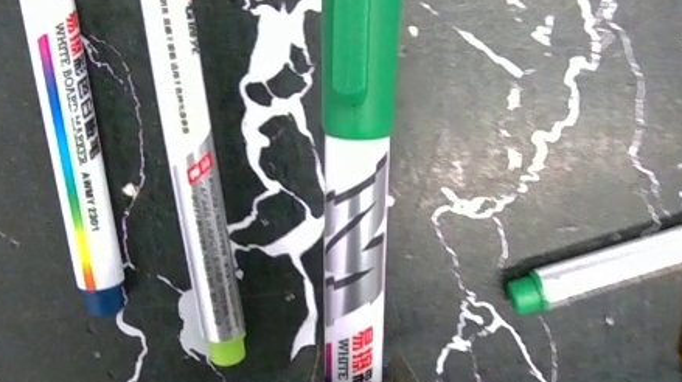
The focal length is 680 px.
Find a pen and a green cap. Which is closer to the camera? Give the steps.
Pen: at (81, 179), depth ≈ 14.5 cm
Green cap: at (354, 106), depth ≈ 9.5 cm
Compare the depths: 9.5 < 14.5
Closer to the camera: green cap
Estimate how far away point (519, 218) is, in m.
0.17
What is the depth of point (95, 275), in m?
0.15
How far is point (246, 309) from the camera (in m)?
0.17
